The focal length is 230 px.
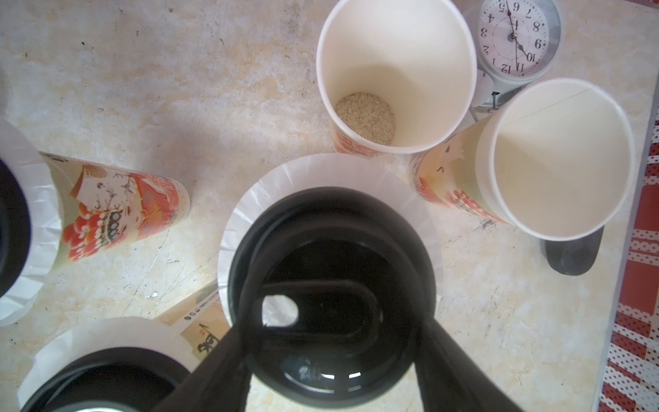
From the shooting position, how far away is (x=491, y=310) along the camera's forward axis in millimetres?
315

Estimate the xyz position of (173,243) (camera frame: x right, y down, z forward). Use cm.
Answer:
(-19.9, 4.8, 29.0)

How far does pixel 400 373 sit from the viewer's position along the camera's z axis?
0.089 meters

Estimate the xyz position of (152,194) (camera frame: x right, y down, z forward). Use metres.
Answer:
(-0.170, -0.007, 0.219)

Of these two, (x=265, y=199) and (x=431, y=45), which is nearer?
(x=265, y=199)

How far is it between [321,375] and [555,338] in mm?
409

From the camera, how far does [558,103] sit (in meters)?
0.145

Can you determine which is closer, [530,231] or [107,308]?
[530,231]

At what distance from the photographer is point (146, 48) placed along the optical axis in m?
0.278

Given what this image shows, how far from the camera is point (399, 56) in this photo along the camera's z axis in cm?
17.1

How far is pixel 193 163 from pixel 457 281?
0.371 metres

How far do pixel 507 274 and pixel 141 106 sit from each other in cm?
51.4

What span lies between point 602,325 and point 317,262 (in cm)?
47.4

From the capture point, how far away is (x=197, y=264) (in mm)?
292

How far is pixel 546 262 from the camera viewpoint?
0.316m

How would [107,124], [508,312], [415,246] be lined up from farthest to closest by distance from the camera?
[508,312] → [107,124] → [415,246]

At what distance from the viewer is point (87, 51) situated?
275mm

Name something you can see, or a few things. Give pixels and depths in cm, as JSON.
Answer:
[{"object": "black round plastic lid", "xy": [338, 303], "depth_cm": 9.0}]
